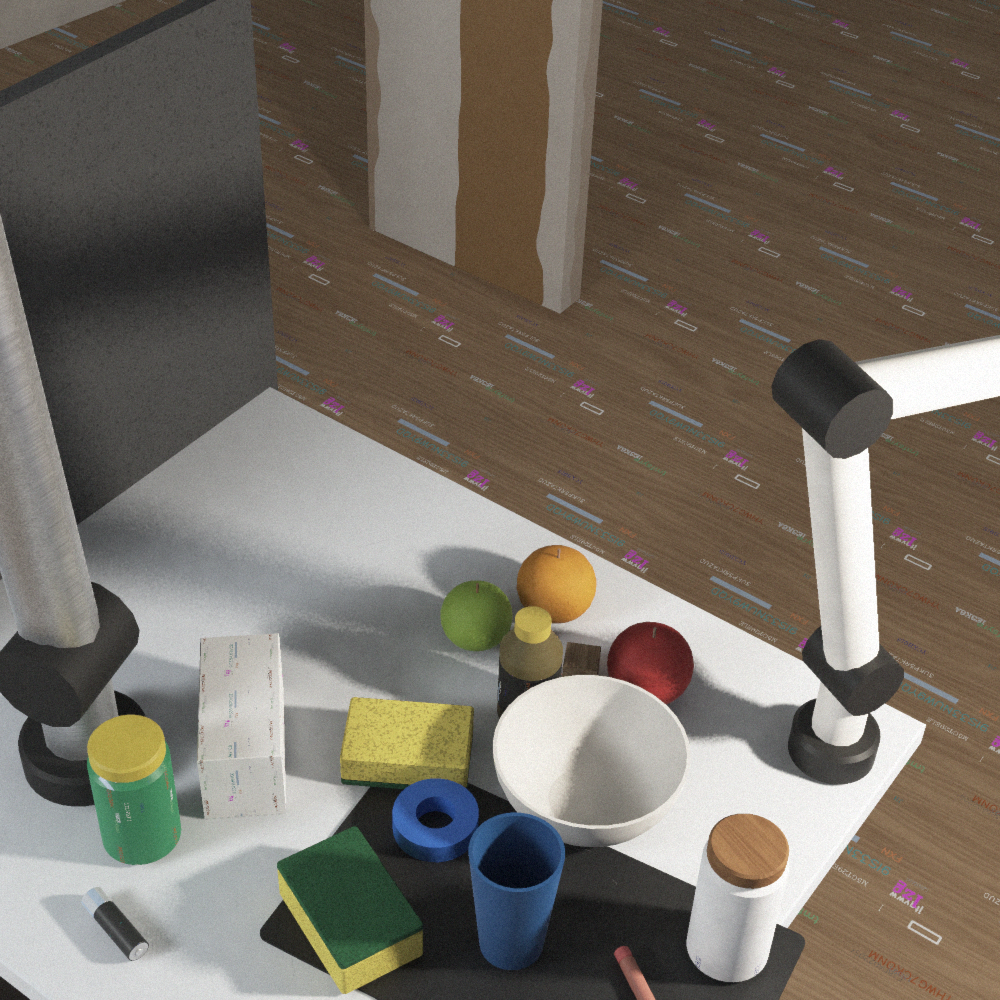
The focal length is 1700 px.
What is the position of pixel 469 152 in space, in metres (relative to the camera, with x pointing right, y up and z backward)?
(-0.055, 0.626, -3.068)

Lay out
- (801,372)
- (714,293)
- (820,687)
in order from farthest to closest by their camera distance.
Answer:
1. (714,293)
2. (820,687)
3. (801,372)

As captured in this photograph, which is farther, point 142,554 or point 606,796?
point 142,554

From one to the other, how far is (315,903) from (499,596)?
13.53 inches

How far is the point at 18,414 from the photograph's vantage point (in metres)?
1.148

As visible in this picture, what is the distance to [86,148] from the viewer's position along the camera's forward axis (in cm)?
142.8

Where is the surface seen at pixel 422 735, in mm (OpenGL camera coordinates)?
(-64, -194, -1400)

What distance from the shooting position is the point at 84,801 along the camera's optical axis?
1.373m

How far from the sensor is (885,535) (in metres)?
2.730

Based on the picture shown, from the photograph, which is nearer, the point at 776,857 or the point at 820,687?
the point at 776,857

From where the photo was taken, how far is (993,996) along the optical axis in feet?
6.913

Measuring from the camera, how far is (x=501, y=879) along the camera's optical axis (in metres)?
1.282

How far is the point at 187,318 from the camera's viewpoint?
1635 millimetres

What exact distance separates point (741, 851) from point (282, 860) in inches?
13.81

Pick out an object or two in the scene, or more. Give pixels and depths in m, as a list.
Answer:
- box (241,726): 1.355 m
- bowl (591,758): 1.424 m

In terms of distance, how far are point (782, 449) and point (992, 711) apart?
24.51 inches

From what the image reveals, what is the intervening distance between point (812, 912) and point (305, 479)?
954mm

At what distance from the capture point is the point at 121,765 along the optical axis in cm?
126.5
